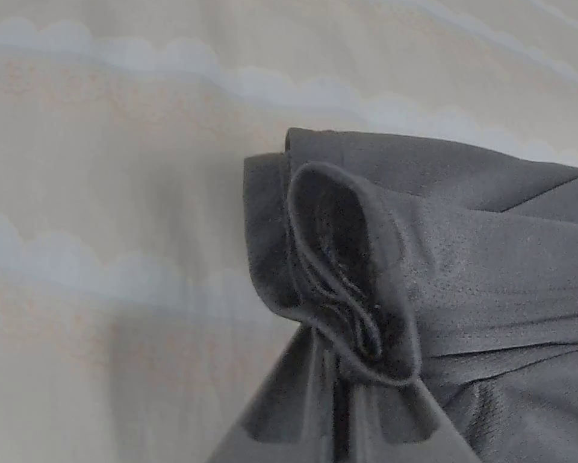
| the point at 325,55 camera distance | 11 centimeters |
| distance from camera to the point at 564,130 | 13 centimeters |
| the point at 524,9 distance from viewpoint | 15 centimeters |
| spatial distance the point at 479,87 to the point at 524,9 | 12 centimeters |
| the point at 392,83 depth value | 11 centimeters |
